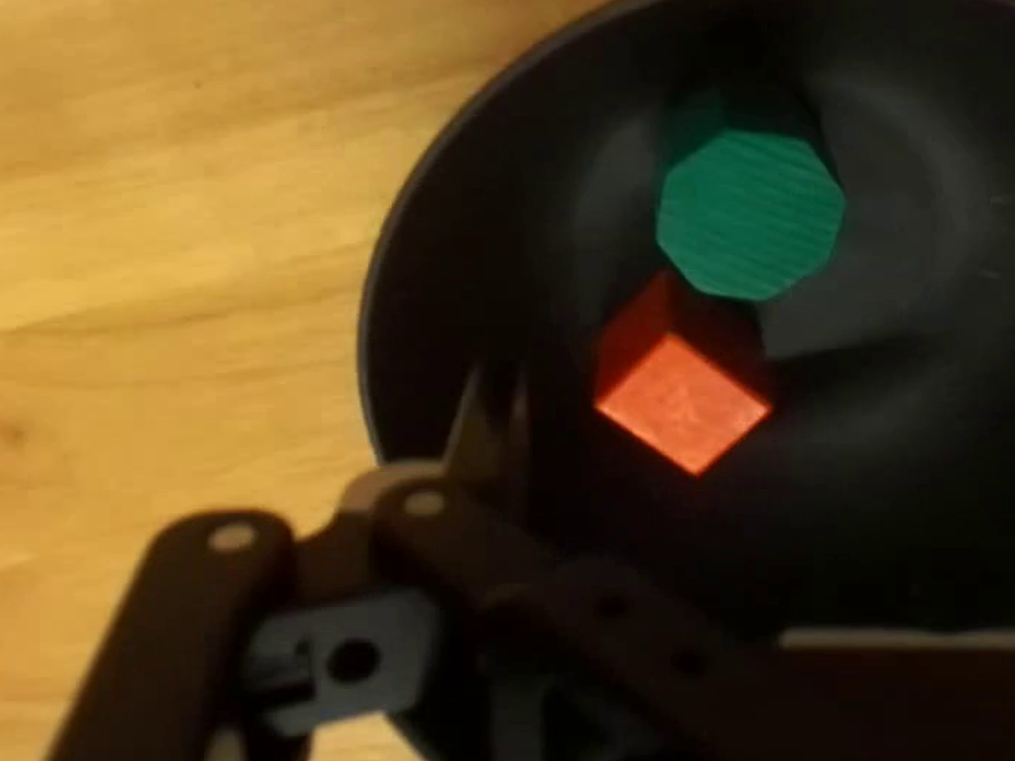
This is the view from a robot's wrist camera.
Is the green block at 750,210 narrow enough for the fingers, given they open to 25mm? No
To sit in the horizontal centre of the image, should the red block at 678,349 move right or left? Left
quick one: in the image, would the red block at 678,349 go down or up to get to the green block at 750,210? Up
